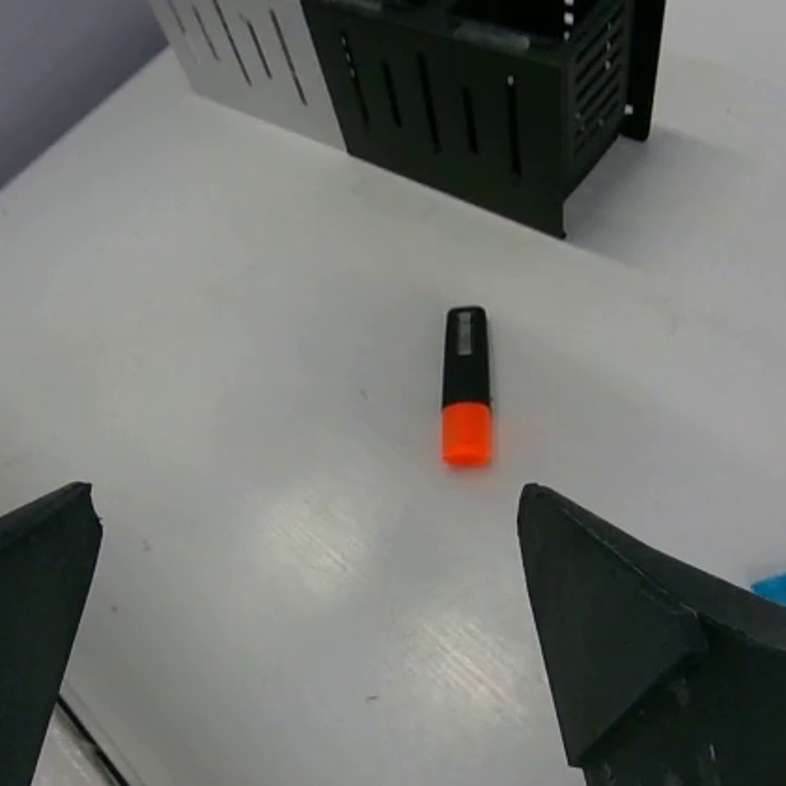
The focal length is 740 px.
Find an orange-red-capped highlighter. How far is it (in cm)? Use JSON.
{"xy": [463, 366], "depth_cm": 42.7}
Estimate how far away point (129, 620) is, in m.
0.419
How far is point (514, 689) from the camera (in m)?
0.347
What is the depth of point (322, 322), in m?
0.490
